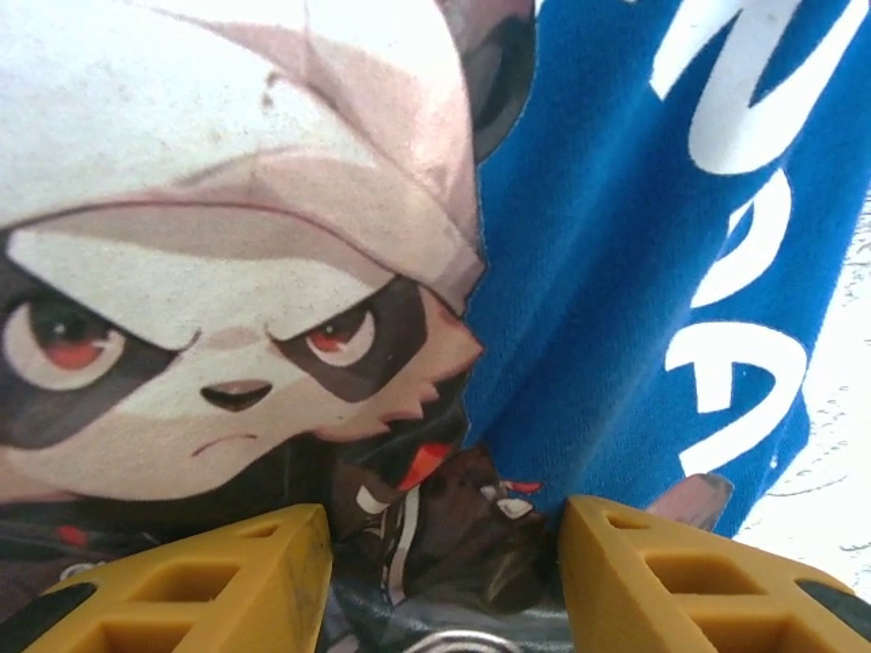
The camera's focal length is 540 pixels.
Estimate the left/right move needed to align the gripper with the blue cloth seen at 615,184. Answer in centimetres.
right 2.5 centimetres

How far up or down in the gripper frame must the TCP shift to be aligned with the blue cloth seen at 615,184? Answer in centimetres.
up 5.7 centimetres

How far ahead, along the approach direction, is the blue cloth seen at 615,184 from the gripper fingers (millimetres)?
9 millimetres

